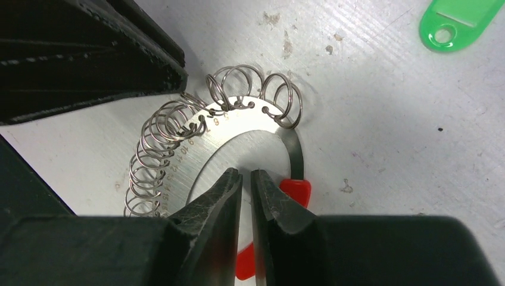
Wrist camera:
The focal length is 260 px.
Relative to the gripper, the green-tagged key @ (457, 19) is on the right.
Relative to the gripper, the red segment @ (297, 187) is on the right.
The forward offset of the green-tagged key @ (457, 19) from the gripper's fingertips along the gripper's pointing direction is 22 millimetres.
